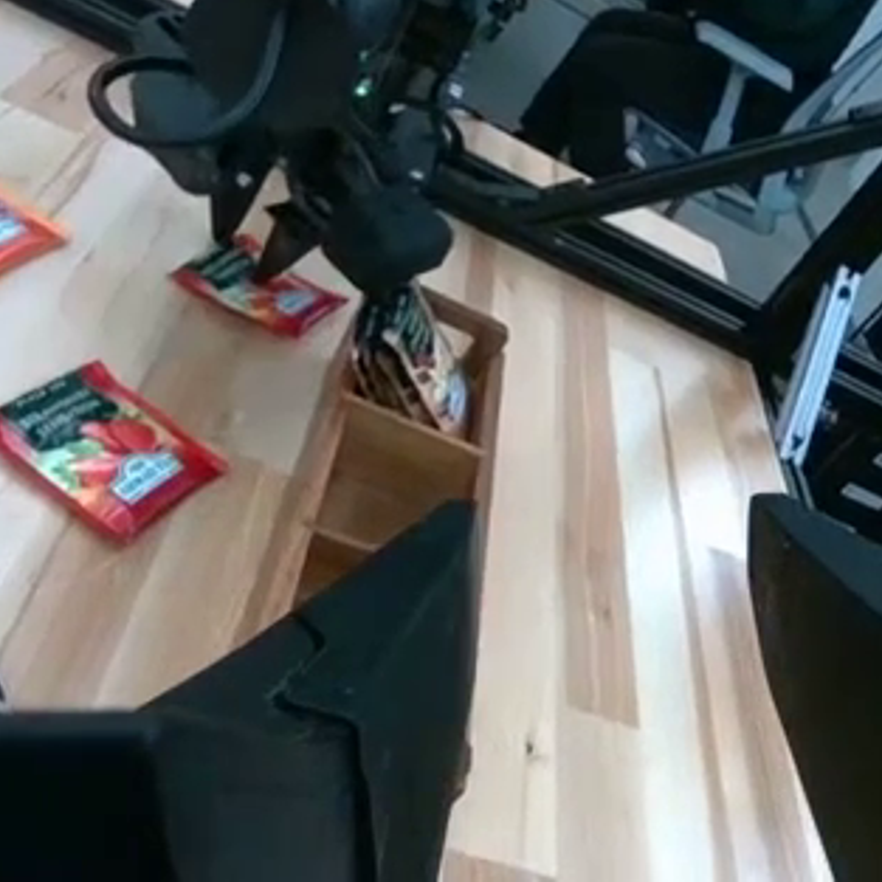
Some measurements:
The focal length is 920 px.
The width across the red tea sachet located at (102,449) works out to 7.6cm.
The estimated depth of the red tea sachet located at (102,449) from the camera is 36.5cm.
